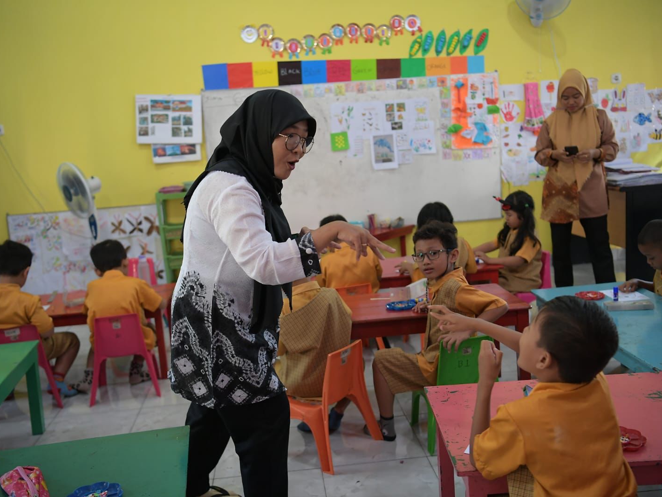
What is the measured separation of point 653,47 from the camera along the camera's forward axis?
622cm

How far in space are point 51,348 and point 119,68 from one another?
9.29 feet

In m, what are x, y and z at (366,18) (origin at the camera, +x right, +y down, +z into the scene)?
(0.33, -2.17, 5.92)

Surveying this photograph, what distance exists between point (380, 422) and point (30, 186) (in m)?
4.28

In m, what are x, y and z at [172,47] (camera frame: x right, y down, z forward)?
(-1.46, -1.85, 5.77)

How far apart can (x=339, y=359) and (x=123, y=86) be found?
13.4 ft

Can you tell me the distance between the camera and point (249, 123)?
1.74m

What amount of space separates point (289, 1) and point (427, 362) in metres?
4.12

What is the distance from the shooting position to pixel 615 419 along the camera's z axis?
4.98 feet

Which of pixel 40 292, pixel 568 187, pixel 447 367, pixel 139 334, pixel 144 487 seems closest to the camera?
pixel 144 487

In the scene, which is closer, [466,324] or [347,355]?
[466,324]

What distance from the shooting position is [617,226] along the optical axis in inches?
214

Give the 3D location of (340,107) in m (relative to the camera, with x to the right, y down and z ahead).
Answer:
(0.09, -1.33, 5.97)

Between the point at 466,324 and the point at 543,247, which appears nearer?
the point at 466,324

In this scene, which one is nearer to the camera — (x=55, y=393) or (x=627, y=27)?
(x=55, y=393)

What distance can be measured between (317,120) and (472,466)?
4.82m

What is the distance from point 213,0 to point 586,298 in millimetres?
4349

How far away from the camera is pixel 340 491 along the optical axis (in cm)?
273

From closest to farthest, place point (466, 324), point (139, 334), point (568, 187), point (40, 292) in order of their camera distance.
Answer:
point (466, 324)
point (139, 334)
point (568, 187)
point (40, 292)

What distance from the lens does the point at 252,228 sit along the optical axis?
61.0 inches

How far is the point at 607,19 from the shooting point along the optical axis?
6134 millimetres

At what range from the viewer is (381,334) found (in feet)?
10.4

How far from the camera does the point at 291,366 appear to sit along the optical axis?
2.87 meters
